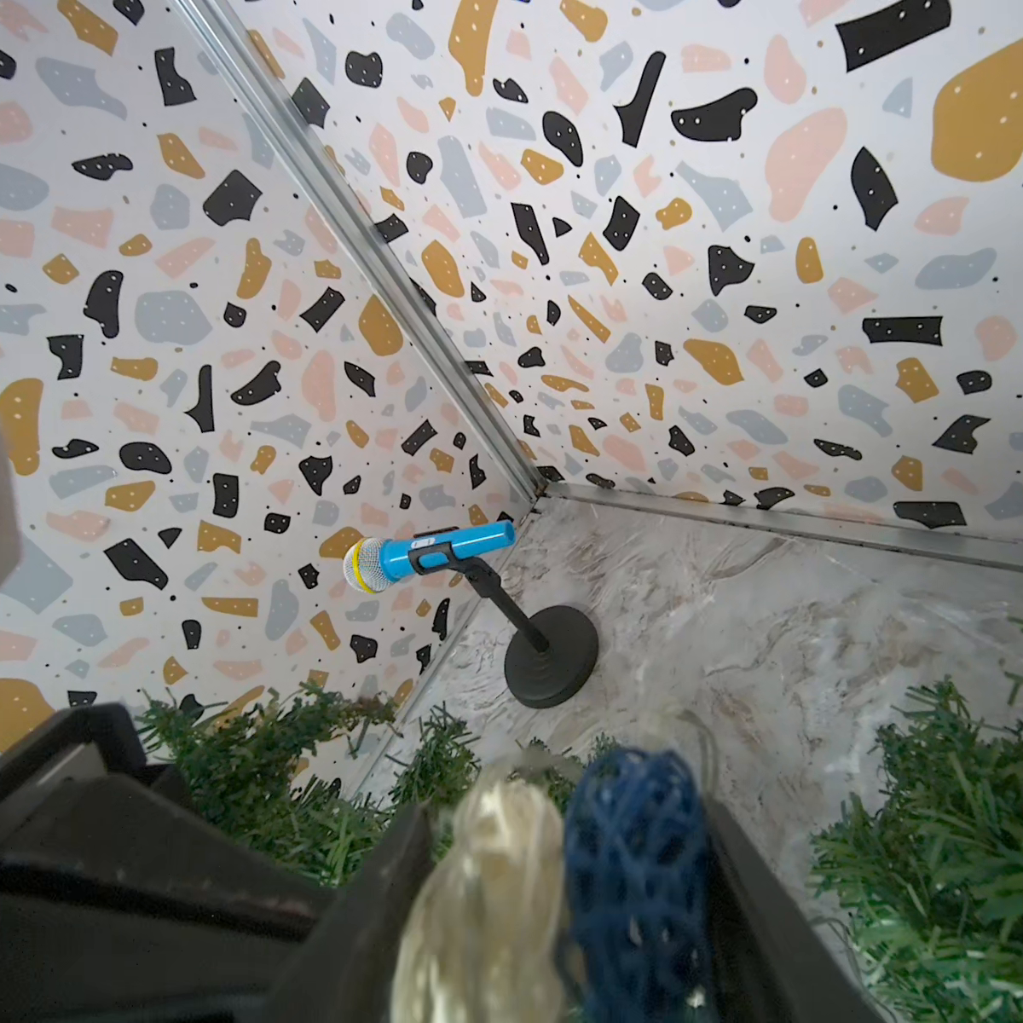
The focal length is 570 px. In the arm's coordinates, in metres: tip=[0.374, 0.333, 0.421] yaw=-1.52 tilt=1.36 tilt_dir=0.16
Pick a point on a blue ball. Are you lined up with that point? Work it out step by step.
Blue ball: pixel (634, 876)
Going straight down, the gripper lands at: (566, 835)
Gap right in the picture ≈ 0.015 m
Gap up in the picture ≈ -0.010 m
Picture right, in the arm's axes = (cos(yaw), sin(yaw)) = (cos(-1.52), sin(-1.52)) = (0.051, -0.999)
Picture up, in the arm's axes = (-sin(yaw), cos(yaw)) = (0.999, 0.051)
Move = gap right · picture right + gap up · picture up = 0.015 · (0.051, -0.999) + (-0.010) · (0.999, 0.051) = (-0.009, -0.015) m
Target = tip + move = (0.374, 0.333) + (-0.009, -0.015) = (0.365, 0.318) m
Length of the move = √((-0.009)² + (-0.015)²) = 0.017 m
Lined up (within 0.02 m)? 0.017 < 0.02, so yes
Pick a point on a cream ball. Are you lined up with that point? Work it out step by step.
Cream ball: pixel (499, 887)
Going straight down, the gripper lands at: (566, 835)
Gap right in the picture ≈ -0.006 m
Gap up in the picture ≈ -0.009 m
Picture right, in the arm's axes = (cos(yaw), sin(yaw)) = (cos(-1.52), sin(-1.52)) = (0.051, -0.999)
Picture up, in the arm's axes = (-sin(yaw), cos(yaw)) = (0.999, 0.051)
Move = gap right · picture right + gap up · picture up = -0.006 · (0.051, -0.999) + (-0.009) · (0.999, 0.051) = (-0.009, 0.006) m
Target = tip + move = (0.374, 0.333) + (-0.009, 0.006) = (0.365, 0.339) m
Length of the move = √((-0.009)² + 0.006²) = 0.011 m
Lined up (within 0.02 m)? 0.011 < 0.02, so yes
